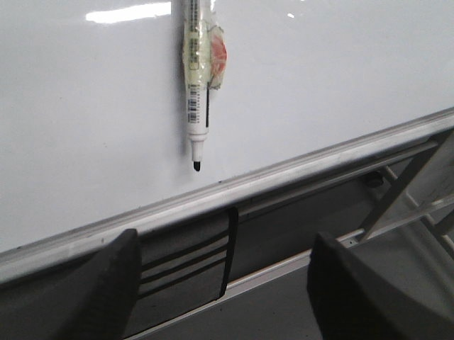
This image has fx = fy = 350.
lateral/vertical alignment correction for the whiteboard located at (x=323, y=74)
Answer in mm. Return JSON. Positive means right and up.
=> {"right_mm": 76, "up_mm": 37}
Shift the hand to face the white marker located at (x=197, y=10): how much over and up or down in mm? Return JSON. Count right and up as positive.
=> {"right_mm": -15, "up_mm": 79}
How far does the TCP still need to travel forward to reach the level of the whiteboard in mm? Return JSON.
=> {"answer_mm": 175}
